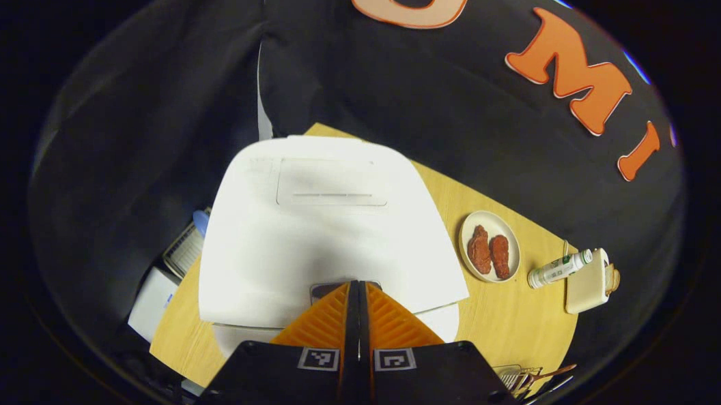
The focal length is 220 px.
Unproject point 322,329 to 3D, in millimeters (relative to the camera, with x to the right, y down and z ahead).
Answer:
(-19, 75, 94)

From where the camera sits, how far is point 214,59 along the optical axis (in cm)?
38.1

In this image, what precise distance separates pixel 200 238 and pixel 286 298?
108.1 centimetres

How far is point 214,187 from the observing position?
2.657ft

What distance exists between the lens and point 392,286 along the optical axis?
0.173m

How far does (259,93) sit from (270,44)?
0.790 ft

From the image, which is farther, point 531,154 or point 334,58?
point 334,58

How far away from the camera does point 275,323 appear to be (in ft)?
0.446

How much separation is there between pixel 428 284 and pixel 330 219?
11.7cm

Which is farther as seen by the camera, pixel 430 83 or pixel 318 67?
pixel 318 67

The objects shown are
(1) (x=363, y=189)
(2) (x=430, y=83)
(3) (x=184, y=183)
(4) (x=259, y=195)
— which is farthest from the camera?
(3) (x=184, y=183)

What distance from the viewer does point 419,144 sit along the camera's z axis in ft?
1.981

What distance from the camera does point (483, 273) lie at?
387mm

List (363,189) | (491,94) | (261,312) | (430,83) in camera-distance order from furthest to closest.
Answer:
(430,83) > (491,94) > (363,189) > (261,312)

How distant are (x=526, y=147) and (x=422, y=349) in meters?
0.580

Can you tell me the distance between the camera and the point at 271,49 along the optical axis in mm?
522

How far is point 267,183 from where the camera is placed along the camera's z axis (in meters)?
0.219

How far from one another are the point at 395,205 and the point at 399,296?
0.109m

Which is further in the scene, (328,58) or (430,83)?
(328,58)

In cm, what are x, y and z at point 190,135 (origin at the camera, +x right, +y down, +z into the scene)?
(-52.3, -23.5, 49.0)

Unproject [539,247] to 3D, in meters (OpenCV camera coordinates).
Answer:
(0.540, 0.154, 0.482)

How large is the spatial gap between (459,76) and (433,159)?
11.63 inches

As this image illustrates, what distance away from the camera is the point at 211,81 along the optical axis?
433 mm
